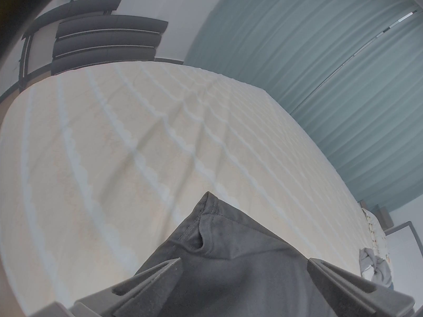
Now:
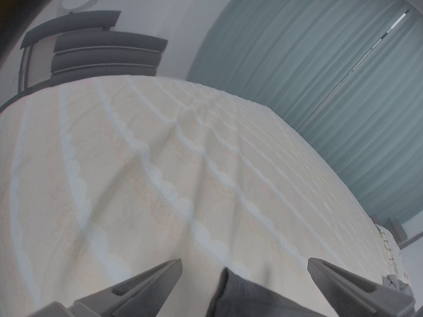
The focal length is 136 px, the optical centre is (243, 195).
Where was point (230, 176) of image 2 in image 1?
[220, 136]
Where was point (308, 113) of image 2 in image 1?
[304, 96]
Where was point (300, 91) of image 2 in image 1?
[298, 73]
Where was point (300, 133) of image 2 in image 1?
[295, 114]
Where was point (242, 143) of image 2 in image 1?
[233, 116]
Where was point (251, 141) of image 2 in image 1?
[240, 115]
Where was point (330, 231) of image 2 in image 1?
[301, 189]
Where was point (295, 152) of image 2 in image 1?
[282, 128]
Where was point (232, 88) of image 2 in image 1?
[232, 68]
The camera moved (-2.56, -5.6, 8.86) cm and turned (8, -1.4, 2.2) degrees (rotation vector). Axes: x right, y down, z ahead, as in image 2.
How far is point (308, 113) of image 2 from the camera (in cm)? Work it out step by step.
Same point in image 1: (304, 96)
Lens distortion: too large to triangulate
Depth ≈ 109.6 cm
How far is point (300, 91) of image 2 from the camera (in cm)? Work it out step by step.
Same point in image 1: (298, 73)
Lens distortion: too large to triangulate
Depth ≈ 103.3 cm
